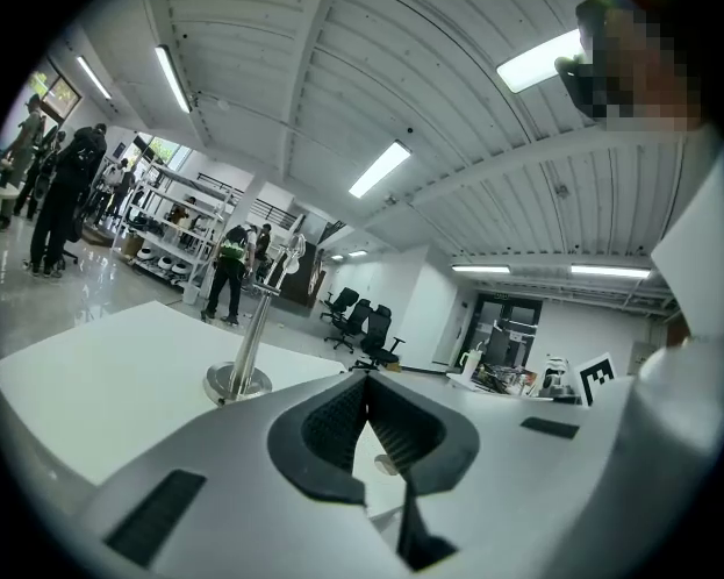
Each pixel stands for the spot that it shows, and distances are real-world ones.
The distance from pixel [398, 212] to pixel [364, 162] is 1.0 m.
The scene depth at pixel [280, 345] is 2.4 m.
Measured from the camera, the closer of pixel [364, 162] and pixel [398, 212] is pixel [364, 162].
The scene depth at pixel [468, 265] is 3.0 m.
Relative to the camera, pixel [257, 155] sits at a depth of 2.6 m.
